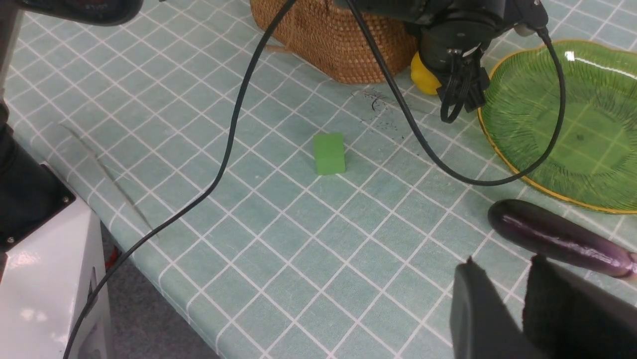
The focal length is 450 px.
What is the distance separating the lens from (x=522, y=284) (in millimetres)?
453

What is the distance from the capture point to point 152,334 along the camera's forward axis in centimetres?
126.5

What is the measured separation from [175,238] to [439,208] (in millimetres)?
299

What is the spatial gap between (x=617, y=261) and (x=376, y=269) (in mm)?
230

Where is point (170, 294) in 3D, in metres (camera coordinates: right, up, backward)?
(-0.168, -0.114, -0.485)

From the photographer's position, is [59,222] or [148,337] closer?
[59,222]

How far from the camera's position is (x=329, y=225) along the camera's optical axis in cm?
50.6

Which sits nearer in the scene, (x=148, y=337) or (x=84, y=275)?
(x=84, y=275)

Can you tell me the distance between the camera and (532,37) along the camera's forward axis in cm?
64.5

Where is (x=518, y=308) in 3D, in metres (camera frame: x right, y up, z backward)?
(0.184, -0.117, -0.439)

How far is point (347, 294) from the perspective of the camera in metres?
0.461

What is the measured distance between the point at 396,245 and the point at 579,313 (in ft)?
1.294

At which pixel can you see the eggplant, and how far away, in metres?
[557,240], 0.442 metres

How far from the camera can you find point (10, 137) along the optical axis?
18.76 inches

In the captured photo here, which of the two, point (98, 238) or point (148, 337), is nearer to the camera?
point (98, 238)

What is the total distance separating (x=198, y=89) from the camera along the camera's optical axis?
0.639 m

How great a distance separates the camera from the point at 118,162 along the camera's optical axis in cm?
57.7

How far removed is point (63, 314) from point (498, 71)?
58.4cm
